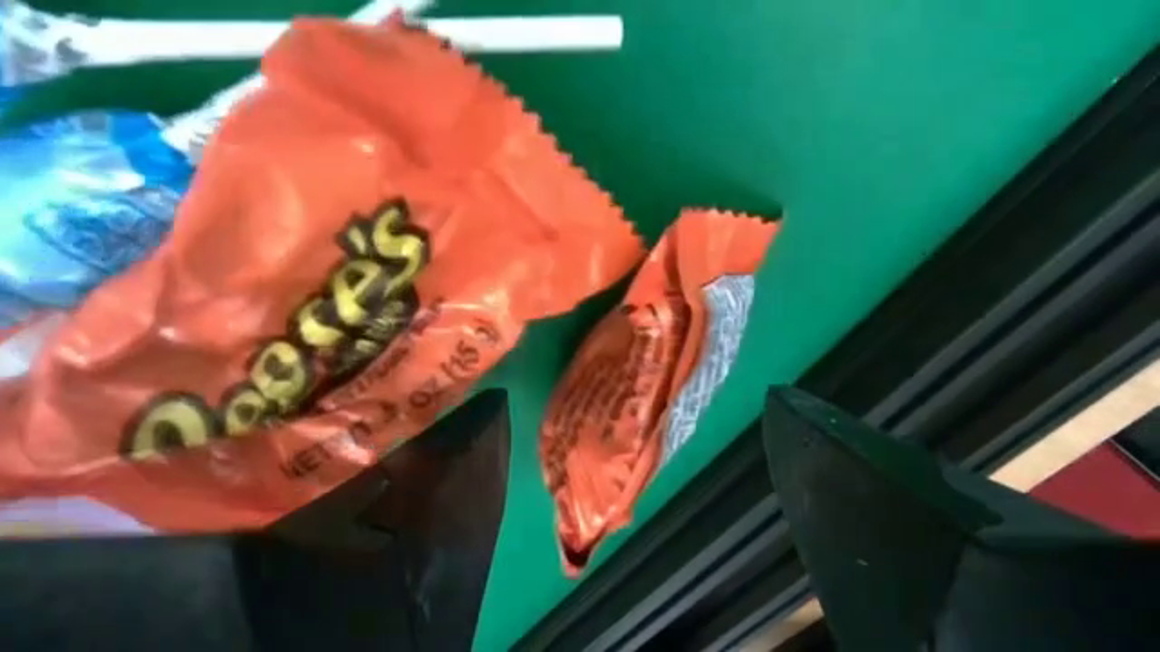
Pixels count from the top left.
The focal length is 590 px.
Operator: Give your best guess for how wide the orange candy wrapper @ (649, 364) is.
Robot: Roughly 0.9 inches.
